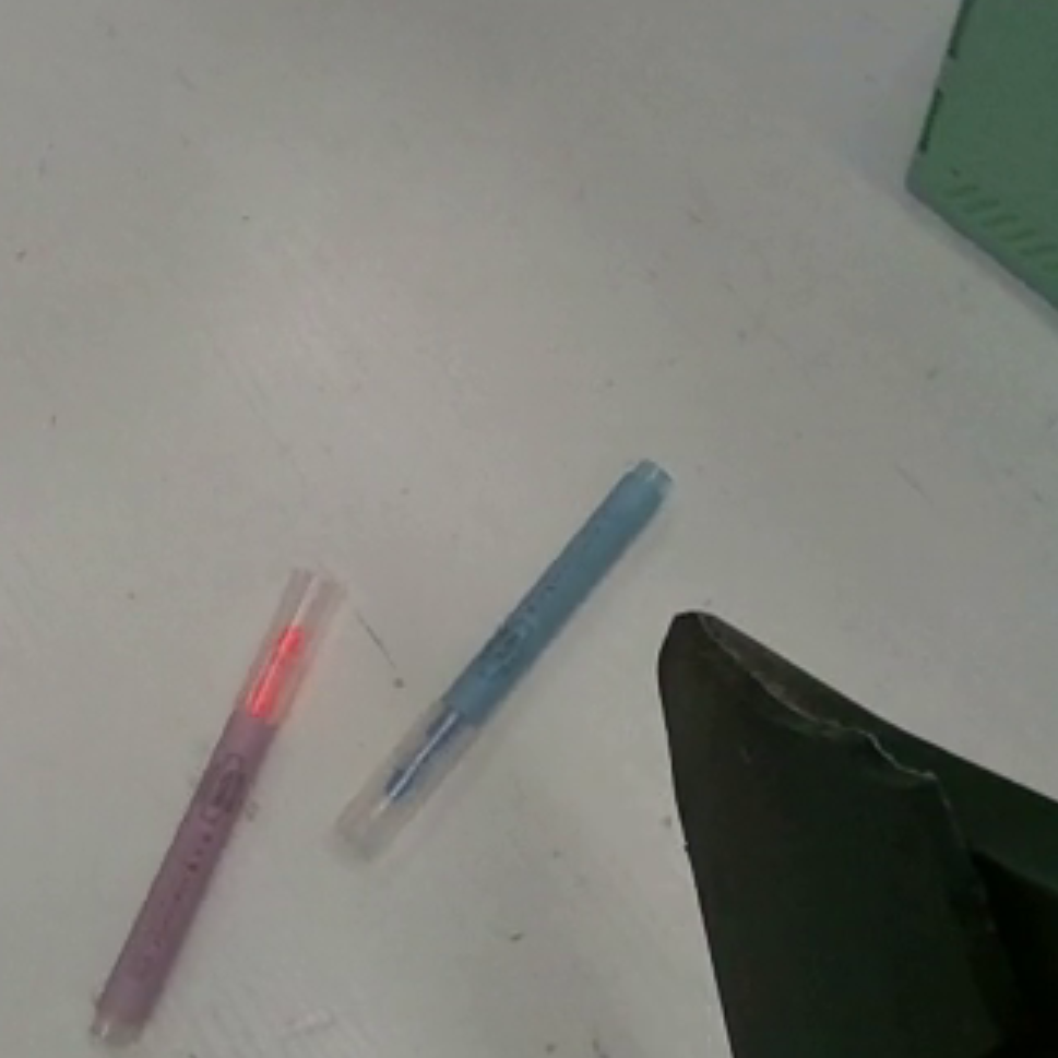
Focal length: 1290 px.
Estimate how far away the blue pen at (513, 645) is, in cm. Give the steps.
True size ≈ 12.1 cm
Endpoints: (351, 846), (658, 467)
Size in pixels = √((658 − 351)² + (846 − 467)²) = 488 px
Depth = focal length × true size ÷ size in pixels = 1290 × 12.1 ÷ 488 = 32.0 cm
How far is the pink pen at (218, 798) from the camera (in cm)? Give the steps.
True size ≈ 12.3 cm
Endpoints: (108, 1042), (321, 574)
Size in pixels = √((321 − 108)² + (1042 − 574)²) = 514 px
Depth = focal length × true size ÷ size in pixels = 1290 × 12.3 ÷ 514 = 30.9 cm
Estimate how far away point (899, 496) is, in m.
0.318
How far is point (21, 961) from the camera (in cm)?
31.0
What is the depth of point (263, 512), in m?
0.347
